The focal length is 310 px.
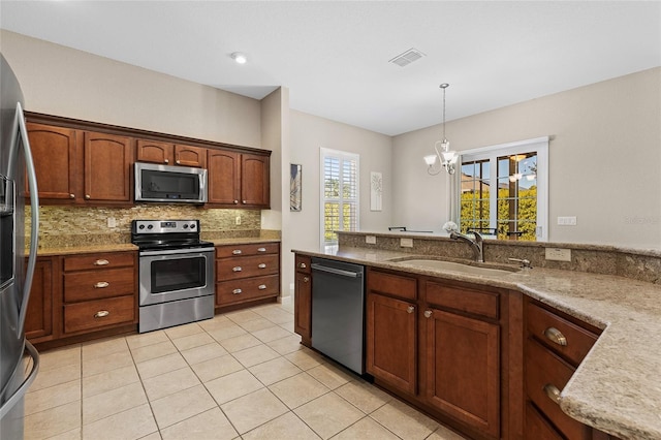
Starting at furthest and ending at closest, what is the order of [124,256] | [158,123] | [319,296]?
[158,123], [124,256], [319,296]

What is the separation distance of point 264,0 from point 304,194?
305 centimetres

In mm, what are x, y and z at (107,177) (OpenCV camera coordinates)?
(-2398, -462, 3295)

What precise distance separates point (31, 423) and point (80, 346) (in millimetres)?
1271

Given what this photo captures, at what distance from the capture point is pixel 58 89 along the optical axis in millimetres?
3238

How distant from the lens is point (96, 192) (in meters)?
3.23

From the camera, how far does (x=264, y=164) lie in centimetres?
449

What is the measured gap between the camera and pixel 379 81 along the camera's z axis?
411cm

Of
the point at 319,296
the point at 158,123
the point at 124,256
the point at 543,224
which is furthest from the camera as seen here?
the point at 543,224

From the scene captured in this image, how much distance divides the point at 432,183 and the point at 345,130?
1988 mm

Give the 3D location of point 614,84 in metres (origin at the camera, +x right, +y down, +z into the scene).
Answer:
(3.63, -1.74, 3.91)

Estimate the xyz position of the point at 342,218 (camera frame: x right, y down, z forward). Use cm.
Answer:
(23, -3, 586)

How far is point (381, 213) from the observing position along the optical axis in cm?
659

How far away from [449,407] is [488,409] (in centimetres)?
23

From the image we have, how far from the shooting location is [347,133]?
5.98 meters

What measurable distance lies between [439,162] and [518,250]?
426 cm

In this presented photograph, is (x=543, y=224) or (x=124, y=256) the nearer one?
(x=124, y=256)

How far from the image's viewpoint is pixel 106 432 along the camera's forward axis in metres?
1.77

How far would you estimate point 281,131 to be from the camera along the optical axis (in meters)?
4.36

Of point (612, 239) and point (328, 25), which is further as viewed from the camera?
point (612, 239)

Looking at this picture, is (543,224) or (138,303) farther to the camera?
(543,224)

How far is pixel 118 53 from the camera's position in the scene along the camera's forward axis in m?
3.40

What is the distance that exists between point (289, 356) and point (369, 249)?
3.99ft
